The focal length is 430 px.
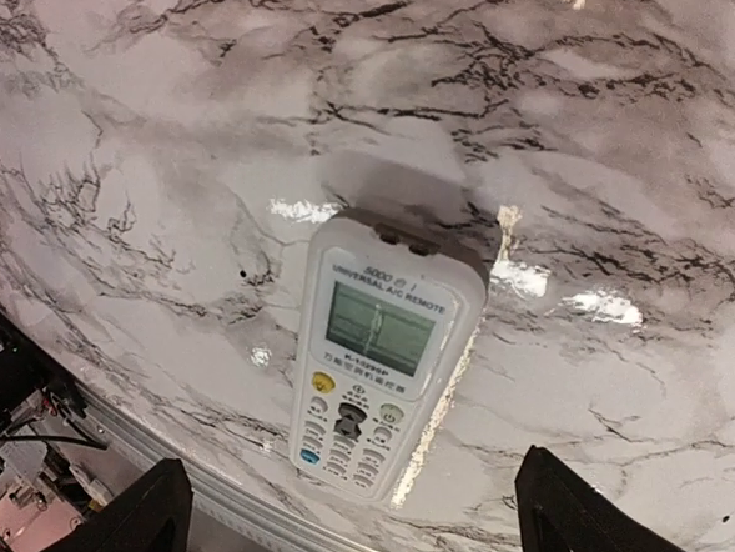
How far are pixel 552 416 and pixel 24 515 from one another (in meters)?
4.33

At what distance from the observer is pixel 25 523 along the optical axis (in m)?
2.43

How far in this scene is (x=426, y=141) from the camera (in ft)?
0.36

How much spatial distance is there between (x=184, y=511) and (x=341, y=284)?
7.3cm

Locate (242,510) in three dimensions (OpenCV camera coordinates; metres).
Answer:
(-0.104, 0.201, 0.320)

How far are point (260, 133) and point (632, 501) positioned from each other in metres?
0.21

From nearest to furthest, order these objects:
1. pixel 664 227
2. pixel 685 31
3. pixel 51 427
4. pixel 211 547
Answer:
pixel 685 31, pixel 664 227, pixel 211 547, pixel 51 427

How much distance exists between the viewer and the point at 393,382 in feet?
0.42

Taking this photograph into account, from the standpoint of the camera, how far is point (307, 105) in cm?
11.6

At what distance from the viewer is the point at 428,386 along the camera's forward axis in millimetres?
123

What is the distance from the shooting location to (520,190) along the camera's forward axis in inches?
4.17

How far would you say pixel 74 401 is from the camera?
36.5 cm

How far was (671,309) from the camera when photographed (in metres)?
0.10

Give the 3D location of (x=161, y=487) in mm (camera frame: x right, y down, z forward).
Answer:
(-43, 46, 77)

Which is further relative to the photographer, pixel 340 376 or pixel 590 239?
pixel 340 376

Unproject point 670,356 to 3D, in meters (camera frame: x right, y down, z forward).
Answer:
(0.095, 0.025, 0.110)

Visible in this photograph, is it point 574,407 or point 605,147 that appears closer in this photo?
point 605,147

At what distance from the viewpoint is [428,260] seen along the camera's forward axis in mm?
105

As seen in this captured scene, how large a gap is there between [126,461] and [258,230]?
0.43 meters

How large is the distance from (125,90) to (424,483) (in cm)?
21.8

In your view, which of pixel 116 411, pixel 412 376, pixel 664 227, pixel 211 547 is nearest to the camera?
pixel 664 227

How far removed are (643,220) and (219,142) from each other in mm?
132

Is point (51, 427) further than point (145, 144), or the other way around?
point (51, 427)
